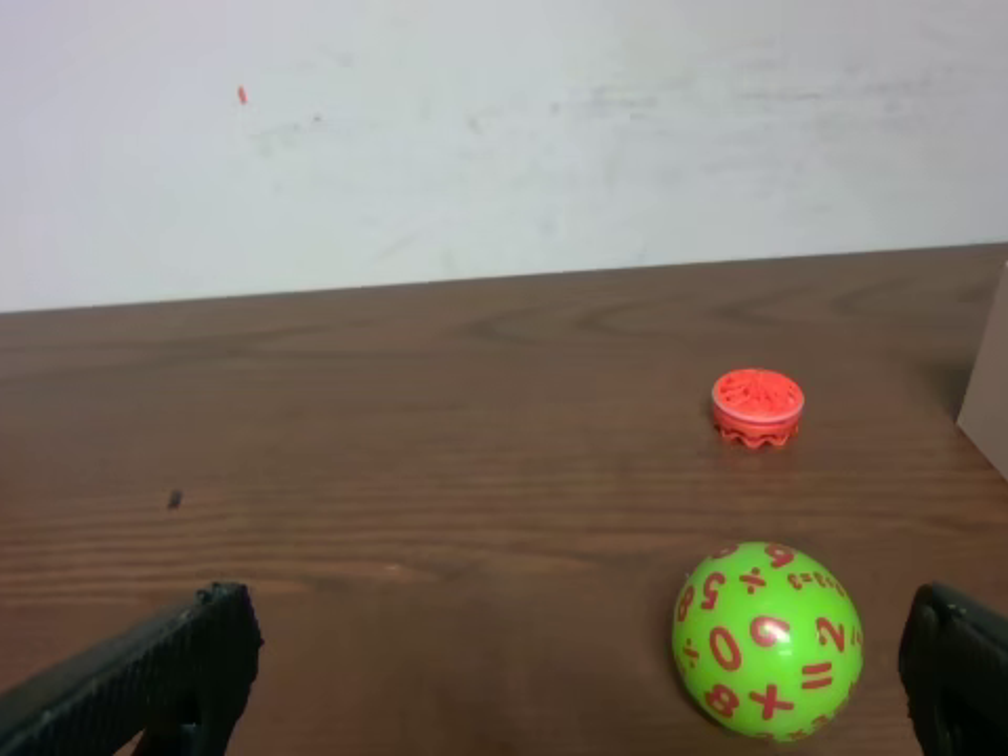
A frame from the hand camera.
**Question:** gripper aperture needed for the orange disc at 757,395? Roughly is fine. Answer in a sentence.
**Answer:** The estimated width of the orange disc at 757,395 is 5 centimeters.

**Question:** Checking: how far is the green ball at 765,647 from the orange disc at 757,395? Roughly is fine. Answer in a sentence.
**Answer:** The orange disc at 757,395 lies at a distance from the green ball at 765,647 of about 20 centimeters.

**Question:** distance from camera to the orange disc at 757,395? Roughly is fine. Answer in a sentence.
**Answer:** The photo places the orange disc at 757,395 at a depth of 39 centimeters.

